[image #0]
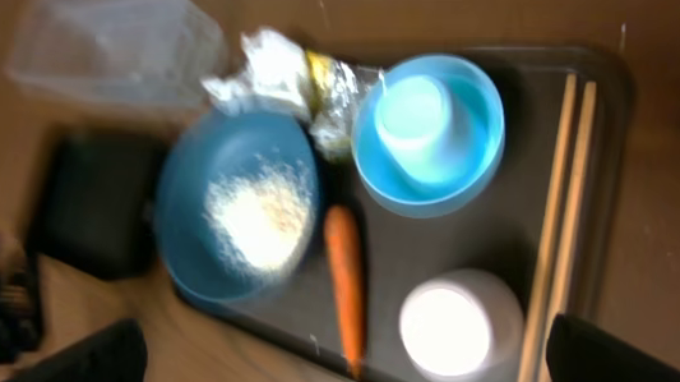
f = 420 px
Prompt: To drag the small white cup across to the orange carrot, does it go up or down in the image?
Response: down

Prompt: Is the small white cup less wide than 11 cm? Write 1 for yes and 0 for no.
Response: 1

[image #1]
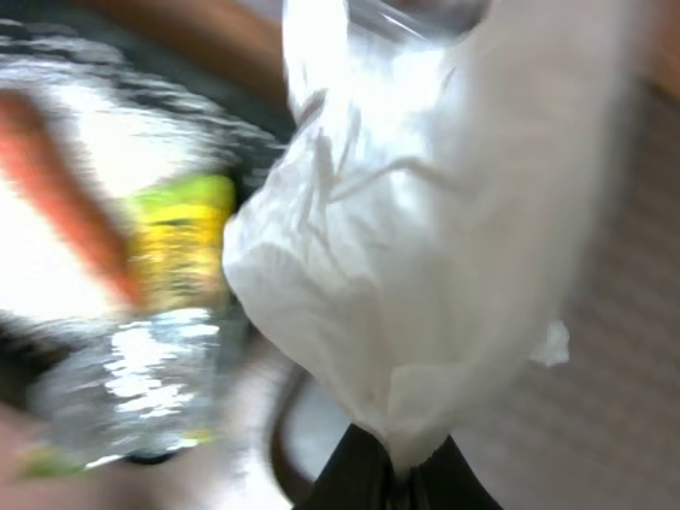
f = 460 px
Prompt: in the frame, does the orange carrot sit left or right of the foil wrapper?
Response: left

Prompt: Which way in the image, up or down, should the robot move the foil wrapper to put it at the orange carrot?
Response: up

